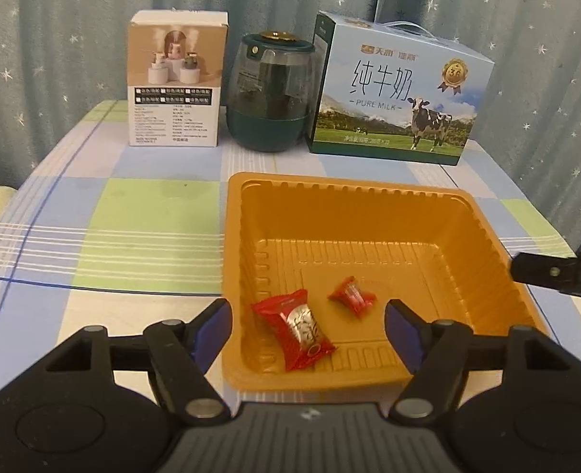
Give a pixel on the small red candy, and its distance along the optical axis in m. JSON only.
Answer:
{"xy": [351, 295], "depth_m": 0.314}

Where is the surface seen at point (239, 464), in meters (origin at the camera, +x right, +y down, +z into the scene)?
(-0.009, 0.036, 0.048)

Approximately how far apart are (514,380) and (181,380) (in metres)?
0.072

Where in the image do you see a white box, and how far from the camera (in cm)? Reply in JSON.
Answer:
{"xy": [176, 78], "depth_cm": 42.9}

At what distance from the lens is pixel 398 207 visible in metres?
0.371

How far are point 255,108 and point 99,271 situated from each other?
287mm

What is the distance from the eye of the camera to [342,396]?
0.263 metres

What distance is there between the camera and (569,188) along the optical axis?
92.1 centimetres

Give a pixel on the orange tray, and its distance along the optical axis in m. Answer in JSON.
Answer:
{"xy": [484, 226], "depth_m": 0.343}

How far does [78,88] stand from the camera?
619 mm

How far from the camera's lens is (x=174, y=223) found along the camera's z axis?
0.378m

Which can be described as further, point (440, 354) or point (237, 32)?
point (237, 32)

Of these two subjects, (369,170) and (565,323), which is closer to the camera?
(565,323)

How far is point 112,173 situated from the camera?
426mm

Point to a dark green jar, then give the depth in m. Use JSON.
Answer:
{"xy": [270, 93], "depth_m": 0.442}

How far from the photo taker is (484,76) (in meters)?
0.469

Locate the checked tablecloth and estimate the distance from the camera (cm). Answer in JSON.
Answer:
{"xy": [128, 213], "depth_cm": 37.6}

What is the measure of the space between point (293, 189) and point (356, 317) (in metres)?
0.136

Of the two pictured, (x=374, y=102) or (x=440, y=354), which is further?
(x=374, y=102)

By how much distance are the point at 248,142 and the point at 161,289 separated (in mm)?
268

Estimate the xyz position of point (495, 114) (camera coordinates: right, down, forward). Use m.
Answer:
(0.502, -0.297, 0.739)

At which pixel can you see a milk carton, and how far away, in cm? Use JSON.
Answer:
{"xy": [398, 93], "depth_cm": 48.2}

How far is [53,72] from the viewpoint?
22.85 inches
